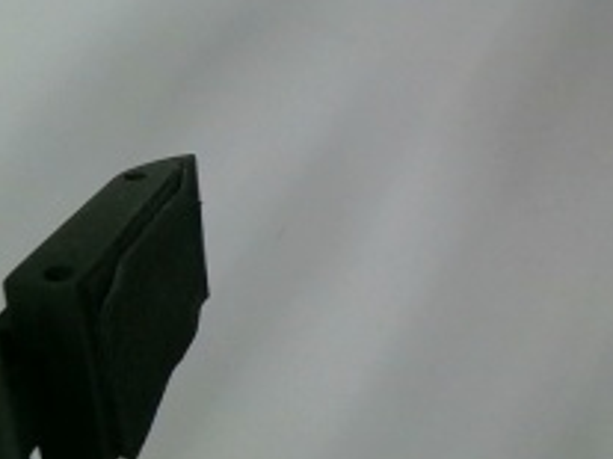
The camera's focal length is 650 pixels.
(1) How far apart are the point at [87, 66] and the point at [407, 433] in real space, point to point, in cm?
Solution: 17.7
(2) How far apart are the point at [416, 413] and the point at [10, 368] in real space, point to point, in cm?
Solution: 18.1
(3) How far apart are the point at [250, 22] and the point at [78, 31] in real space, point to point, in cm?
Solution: 6.2
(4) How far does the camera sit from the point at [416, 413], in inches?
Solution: 9.2
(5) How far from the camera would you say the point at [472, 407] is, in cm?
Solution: 23.4
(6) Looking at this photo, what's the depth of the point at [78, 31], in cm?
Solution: 24.5
